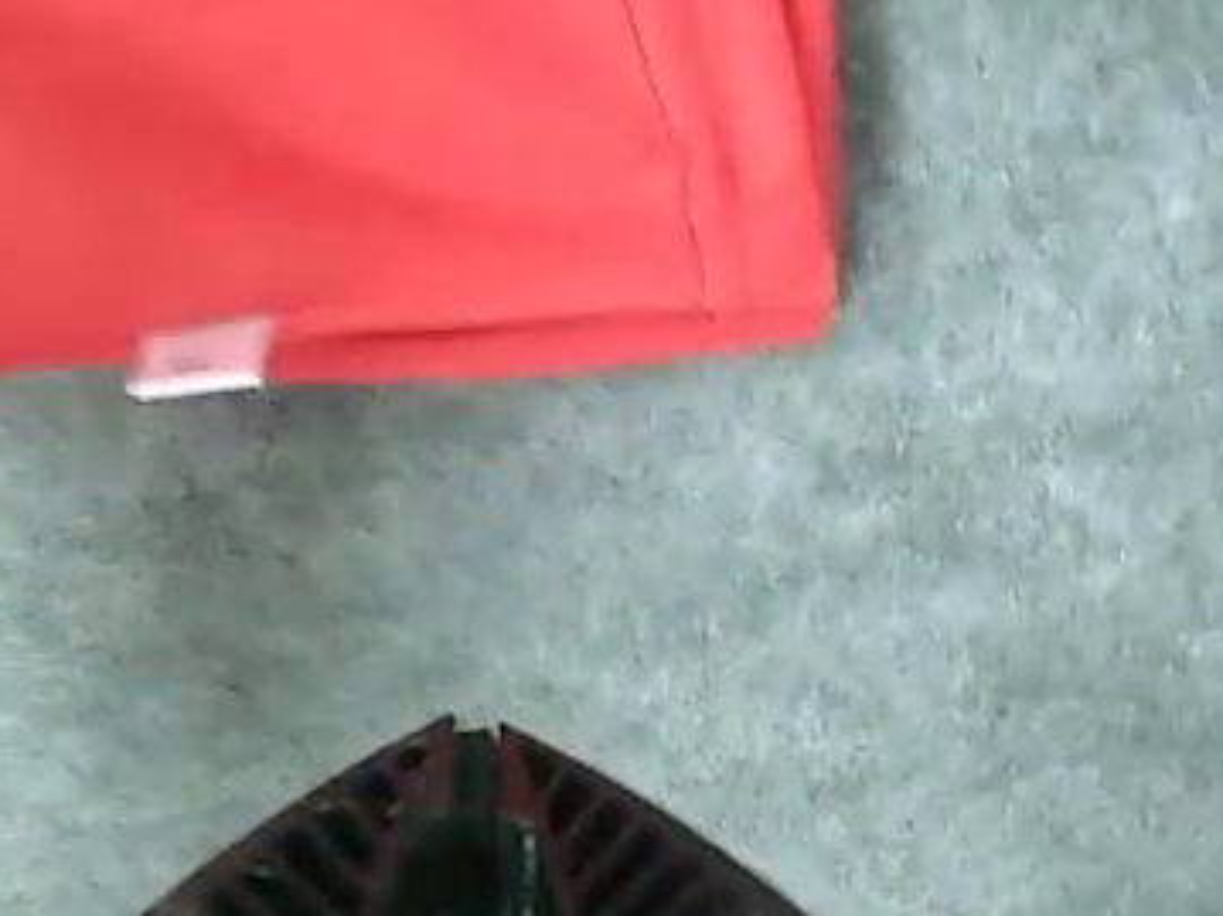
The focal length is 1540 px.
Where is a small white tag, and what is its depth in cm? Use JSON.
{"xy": [219, 355], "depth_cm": 20.6}
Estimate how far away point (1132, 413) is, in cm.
21.4
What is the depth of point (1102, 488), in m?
0.219
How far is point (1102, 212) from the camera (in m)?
0.204
